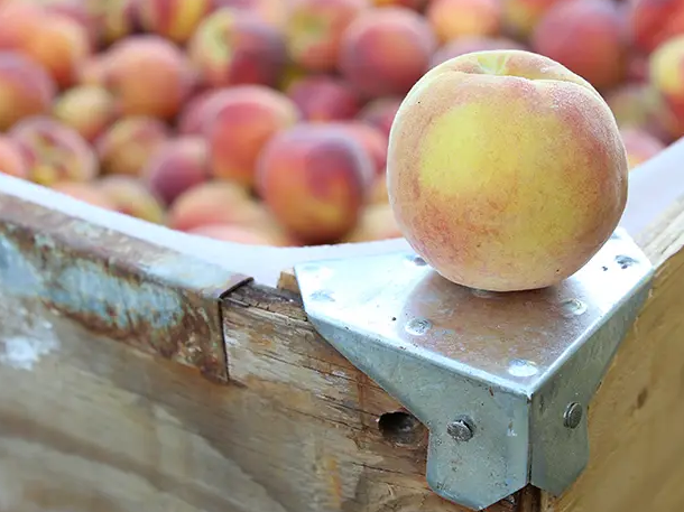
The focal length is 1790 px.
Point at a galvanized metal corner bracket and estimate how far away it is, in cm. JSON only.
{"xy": [483, 360], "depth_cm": 53.6}
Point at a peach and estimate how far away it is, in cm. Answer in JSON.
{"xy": [507, 169], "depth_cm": 55.4}
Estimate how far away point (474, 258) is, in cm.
56.0
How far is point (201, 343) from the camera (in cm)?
61.4
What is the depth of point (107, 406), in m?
0.663
